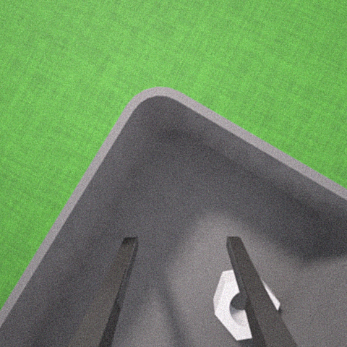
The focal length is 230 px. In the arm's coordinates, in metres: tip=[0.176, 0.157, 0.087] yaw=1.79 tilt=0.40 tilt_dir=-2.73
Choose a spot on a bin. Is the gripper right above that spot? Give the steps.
Bin: at (186, 230)
Spot straight below the gripper: (185, 232)
Gap right in the picture ≈ 0.000 m
Gap up in the picture ≈ 0.001 m
Picture right, in the arm's axes = (cos(yaw), sin(yaw)) = (cos(1.79), sin(1.79)) = (-0.217, 0.976)
Picture up, in the arm's axes = (-sin(yaw), cos(yaw)) = (-0.976, -0.217)
Move = gap right × picture right + gap up × picture up = 0.000 × (-0.217, 0.976) + 0.001 × (-0.976, -0.217) = (-0.001, 0.000) m
Goal = tip + move = (0.176, 0.157) + (-0.001, 0.000) = (0.175, 0.157) m
Distance to move = √((-0.001)² + 0.000²) = 0.001 m
Lined up (within 0.02 m)? 0.001 < 0.02, so yes
